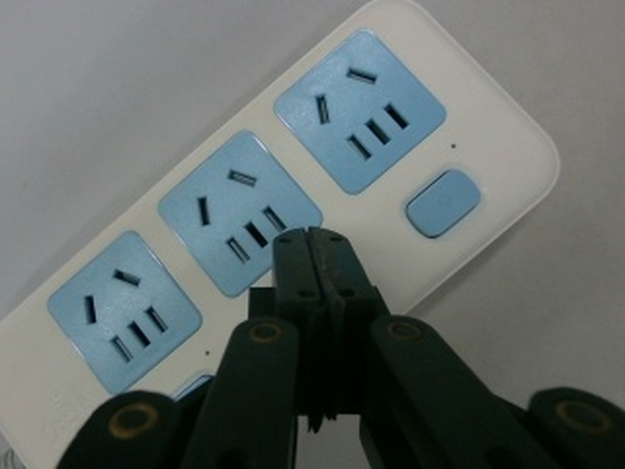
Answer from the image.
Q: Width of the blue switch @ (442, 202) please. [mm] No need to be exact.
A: around 12 millimeters
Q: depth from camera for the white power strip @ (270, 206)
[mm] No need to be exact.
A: around 114 millimeters
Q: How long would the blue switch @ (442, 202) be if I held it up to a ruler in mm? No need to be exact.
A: around 18 millimeters
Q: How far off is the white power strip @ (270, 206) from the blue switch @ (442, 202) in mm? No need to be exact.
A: around 44 millimeters
